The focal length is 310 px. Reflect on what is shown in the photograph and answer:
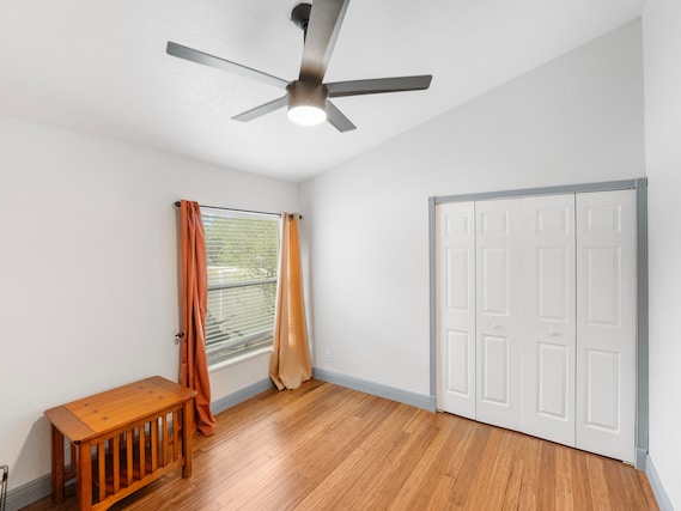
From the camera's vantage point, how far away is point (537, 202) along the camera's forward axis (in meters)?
2.34

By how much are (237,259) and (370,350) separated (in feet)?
5.49

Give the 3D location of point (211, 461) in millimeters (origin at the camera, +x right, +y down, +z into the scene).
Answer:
(-927, 1488, 2270)

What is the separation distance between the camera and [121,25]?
1427 mm

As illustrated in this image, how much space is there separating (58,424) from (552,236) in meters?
3.42

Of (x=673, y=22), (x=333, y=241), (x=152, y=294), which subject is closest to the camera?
(x=673, y=22)

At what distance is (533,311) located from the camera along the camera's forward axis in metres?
2.39

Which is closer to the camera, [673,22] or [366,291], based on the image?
[673,22]

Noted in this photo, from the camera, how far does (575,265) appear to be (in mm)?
2210

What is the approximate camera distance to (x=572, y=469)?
2.03 meters

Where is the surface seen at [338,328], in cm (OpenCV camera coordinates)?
(-2, 83, 351)

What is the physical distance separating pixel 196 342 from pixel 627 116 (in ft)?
12.0

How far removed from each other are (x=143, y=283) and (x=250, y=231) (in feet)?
3.78

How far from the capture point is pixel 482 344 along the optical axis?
103 inches

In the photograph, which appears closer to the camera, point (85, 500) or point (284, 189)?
point (85, 500)

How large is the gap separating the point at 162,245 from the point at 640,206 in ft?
11.4

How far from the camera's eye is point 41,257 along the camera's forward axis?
197cm

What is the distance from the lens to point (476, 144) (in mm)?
2602

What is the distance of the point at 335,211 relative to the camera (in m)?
3.46

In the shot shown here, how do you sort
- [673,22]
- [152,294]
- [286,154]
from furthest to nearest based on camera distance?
[286,154] > [152,294] > [673,22]

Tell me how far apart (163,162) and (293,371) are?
243 cm

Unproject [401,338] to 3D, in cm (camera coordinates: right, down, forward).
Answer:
(61, 82, 304)
